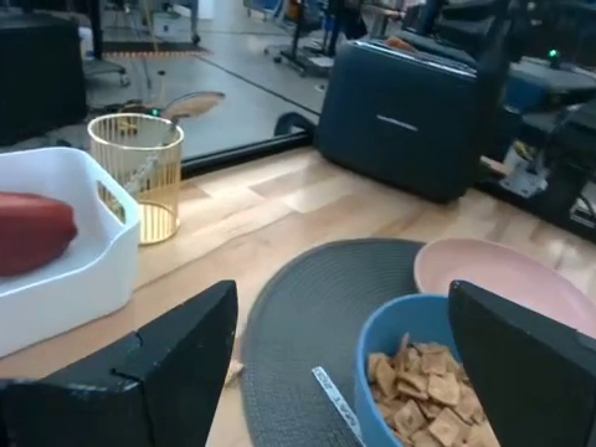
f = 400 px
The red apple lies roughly twenty-nine centimetres from the fingertips.
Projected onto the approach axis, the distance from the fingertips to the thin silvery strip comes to fourteen centimetres.
